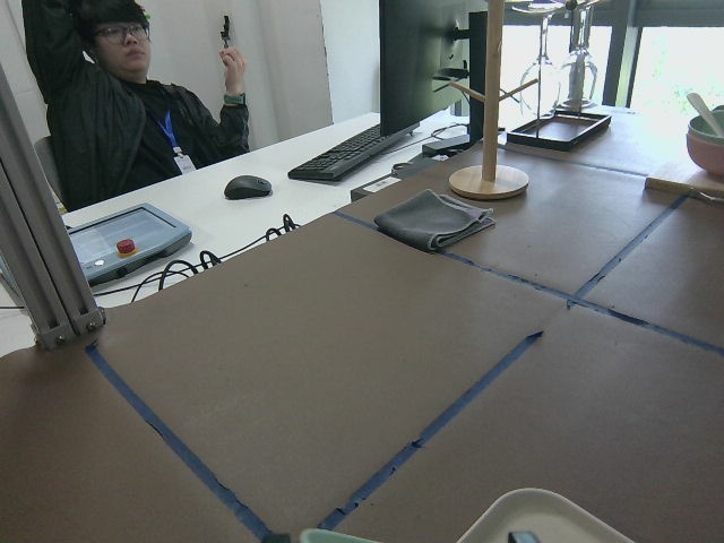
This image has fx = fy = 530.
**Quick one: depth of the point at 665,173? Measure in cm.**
Approximately 81.3 cm

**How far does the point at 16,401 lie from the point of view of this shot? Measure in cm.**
Approximately 50.0 cm

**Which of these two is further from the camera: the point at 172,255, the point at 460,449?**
The point at 172,255

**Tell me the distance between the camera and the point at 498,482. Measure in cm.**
Approximately 38.1 cm

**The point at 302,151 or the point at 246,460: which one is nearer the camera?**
The point at 246,460

